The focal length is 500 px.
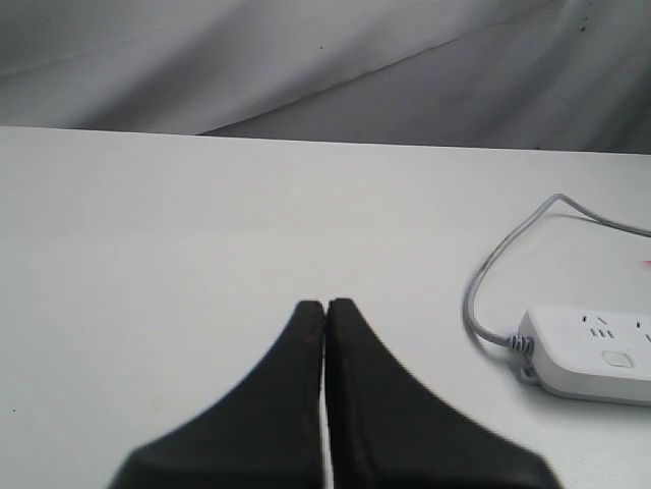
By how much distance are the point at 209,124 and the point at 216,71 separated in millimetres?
102

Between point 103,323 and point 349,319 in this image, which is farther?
point 103,323

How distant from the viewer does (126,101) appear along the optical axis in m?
0.873

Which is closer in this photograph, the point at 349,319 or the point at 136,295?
the point at 349,319

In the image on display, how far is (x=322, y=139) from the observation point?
1.025 meters

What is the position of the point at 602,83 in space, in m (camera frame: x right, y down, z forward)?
(0.586, -0.291, 1.063)

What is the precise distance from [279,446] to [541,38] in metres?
1.109

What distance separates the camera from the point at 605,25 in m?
1.004

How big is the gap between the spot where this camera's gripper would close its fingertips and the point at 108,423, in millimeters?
241

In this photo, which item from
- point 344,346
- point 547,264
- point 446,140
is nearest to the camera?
point 344,346

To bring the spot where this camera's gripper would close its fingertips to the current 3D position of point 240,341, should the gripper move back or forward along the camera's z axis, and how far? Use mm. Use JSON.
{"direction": "forward", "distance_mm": 247}

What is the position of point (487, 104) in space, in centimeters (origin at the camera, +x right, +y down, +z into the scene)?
(34.5, -24.7, 105.8)

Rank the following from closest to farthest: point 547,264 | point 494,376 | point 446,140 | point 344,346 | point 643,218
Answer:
point 344,346
point 494,376
point 547,264
point 643,218
point 446,140

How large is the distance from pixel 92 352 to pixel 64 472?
87 millimetres

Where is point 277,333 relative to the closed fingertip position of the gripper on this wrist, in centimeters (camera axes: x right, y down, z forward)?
(-3.7, 5.2, 25.8)

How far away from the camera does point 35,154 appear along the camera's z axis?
585 mm

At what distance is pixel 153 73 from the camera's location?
86.0 centimetres

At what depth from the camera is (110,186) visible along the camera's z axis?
1.773ft

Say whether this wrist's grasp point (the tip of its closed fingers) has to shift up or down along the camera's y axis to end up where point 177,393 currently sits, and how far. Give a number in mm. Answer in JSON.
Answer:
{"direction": "down", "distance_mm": 78}

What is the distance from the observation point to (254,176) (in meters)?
0.593

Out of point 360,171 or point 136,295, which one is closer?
point 136,295

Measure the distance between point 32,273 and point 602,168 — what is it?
2.302 ft

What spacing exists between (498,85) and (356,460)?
42.84 inches

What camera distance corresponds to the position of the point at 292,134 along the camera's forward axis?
1002 millimetres

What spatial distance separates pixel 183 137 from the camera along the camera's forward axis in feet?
2.197

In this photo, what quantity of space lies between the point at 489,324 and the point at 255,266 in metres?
0.204

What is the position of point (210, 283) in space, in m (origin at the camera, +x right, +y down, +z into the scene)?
(-0.095, 0.052, 0.419)
